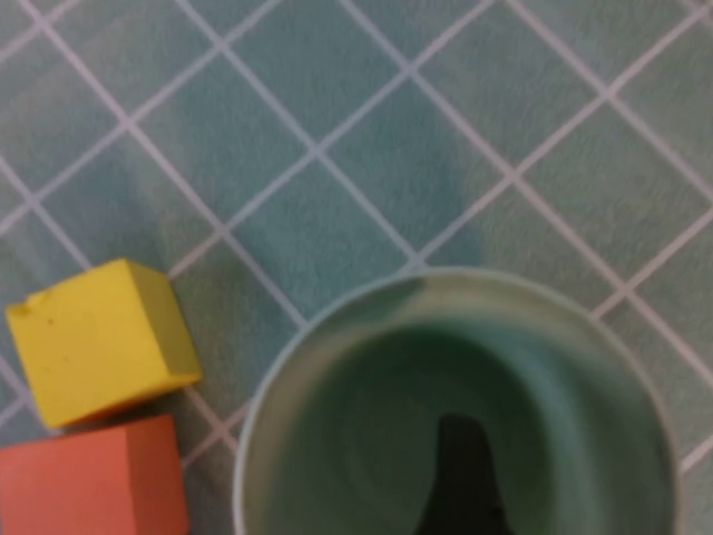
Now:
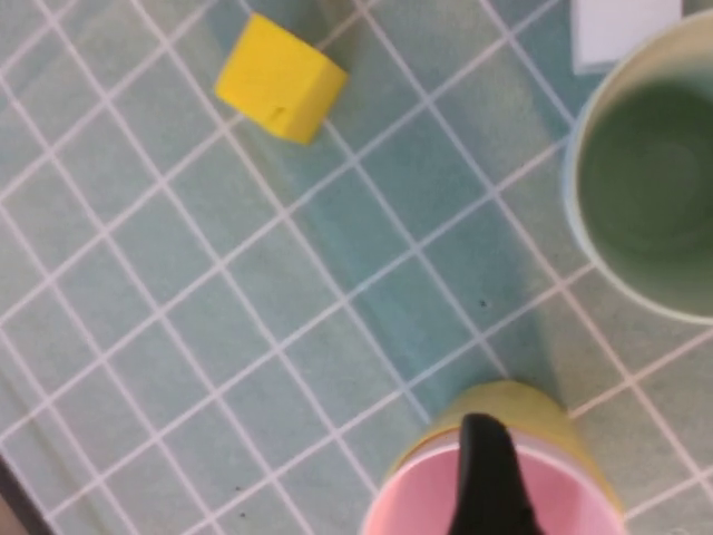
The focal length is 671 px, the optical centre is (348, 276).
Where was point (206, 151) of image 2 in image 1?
out of view
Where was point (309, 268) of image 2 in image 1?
out of view
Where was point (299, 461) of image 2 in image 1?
out of view
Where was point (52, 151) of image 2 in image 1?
out of view
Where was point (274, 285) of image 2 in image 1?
out of view
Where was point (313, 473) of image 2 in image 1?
out of view
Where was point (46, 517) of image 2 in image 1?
out of view
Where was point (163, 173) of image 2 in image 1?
out of view
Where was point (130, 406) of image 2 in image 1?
out of view
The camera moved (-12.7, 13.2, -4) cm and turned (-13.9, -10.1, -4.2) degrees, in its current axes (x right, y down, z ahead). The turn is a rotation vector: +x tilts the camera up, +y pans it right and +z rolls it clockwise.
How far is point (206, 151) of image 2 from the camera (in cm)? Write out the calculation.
Match in image 1: out of view, so can't triangulate
Depth ≈ 31.2 cm
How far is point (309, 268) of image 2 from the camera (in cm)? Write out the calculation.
Match in image 1: out of view, so can't triangulate
Depth ≈ 30.6 cm
